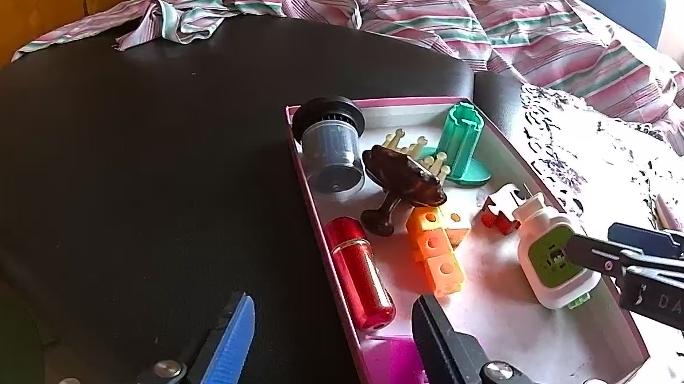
**If you walked around to the far side and faced the camera, would the red cylinder at (368, 298) be on your left or right relative to the white bottle at (559, 283)?**
Right.

**Would tapping the pink-rimmed box at (594, 340) from the left move it closer to the middle of the image?**
No.

**Would a robot that believes the white bottle at (559, 283) is further left than the red cylinder at (368, 298) in this view be mistaken?**
Yes.

**Which way should I slide the crop box to centre the pink-rimmed box at (594, 340), right or left?**
Right.

